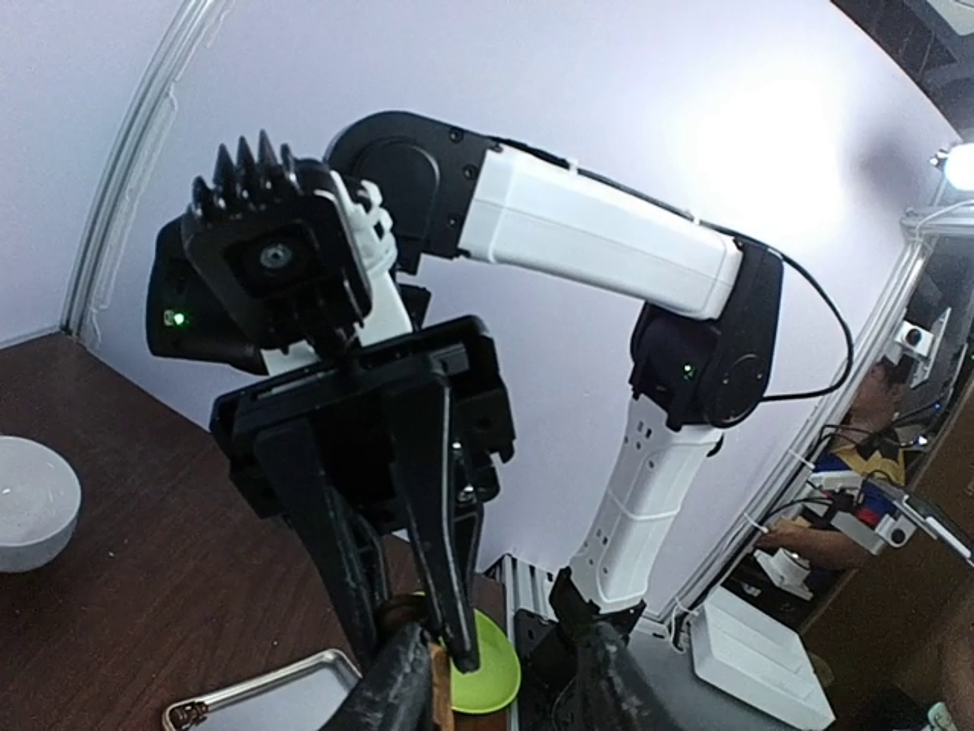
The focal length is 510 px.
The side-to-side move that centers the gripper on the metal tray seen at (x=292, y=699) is 163 mm left.
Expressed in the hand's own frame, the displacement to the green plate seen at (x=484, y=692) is 19 mm left, 357 mm down and 203 mm forward.
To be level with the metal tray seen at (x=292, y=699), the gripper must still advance 127 mm.
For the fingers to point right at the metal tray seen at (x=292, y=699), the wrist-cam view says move down.
